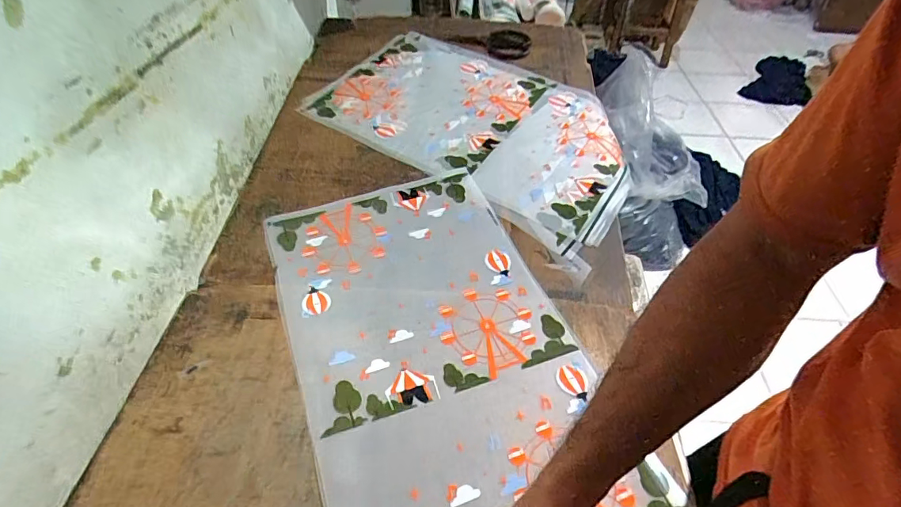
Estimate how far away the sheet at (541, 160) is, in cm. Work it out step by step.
Edges: (601, 106), (497, 213)
Actual size: about 26.2 cm
Size in the image = sqrt((601 - 497)^2 + (213 - 106)^2) = 149 px
Focal length: about 480 px
Distance = focal length * actual size / size in the image = 480 * 26.2 / 149 = 84.4 cm
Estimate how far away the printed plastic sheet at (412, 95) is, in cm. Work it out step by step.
Edges: (299, 111), (557, 84)
Actual size: about 51.1 cm
Size in the image = sqrt((557 - 299)^2 + (111 - 84)^2) = 259 px
Distance = focal length * actual size / size in the image = 480 * 51.1 / 259 = 94.7 cm
